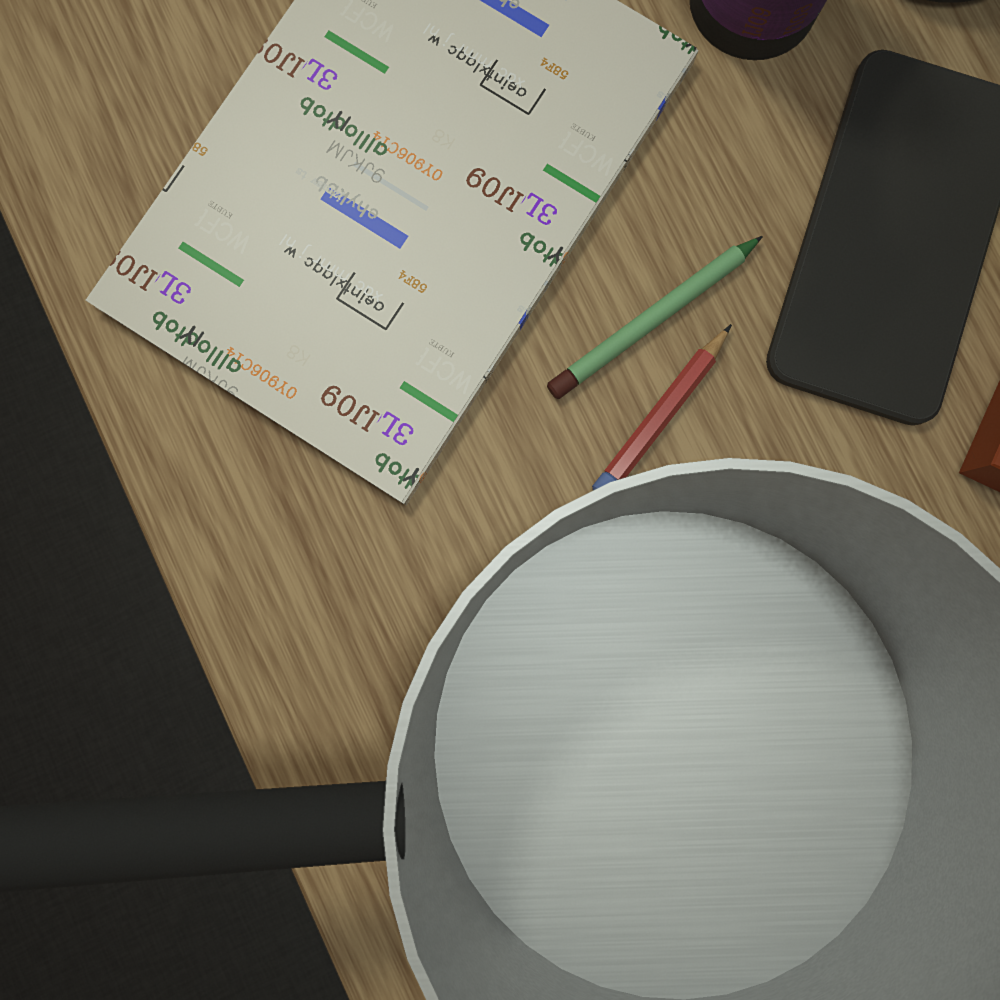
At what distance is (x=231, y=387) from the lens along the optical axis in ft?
1.219

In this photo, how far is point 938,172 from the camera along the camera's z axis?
382 mm

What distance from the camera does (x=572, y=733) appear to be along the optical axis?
36.5 centimetres

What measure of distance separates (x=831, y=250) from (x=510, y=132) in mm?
140

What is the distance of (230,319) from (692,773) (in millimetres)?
258

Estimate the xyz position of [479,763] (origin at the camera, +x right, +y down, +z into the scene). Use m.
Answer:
(-0.008, 0.104, 0.364)

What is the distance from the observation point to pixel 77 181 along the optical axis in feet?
1.282

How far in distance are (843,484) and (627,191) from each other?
0.184m

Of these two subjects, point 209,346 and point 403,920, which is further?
point 209,346

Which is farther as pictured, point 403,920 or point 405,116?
point 405,116

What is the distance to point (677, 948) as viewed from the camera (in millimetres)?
357

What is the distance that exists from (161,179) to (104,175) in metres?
0.024

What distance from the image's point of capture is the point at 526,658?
368mm

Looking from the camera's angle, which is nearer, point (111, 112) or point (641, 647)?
point (641, 647)

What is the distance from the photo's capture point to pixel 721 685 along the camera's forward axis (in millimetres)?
366

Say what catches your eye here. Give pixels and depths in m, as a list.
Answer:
- pencil [662,412]: 0.373 m
- book [390,210]: 0.378 m

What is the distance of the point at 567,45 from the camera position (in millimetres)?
385

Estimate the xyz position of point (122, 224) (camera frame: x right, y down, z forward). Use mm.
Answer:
(-159, -116, 389)
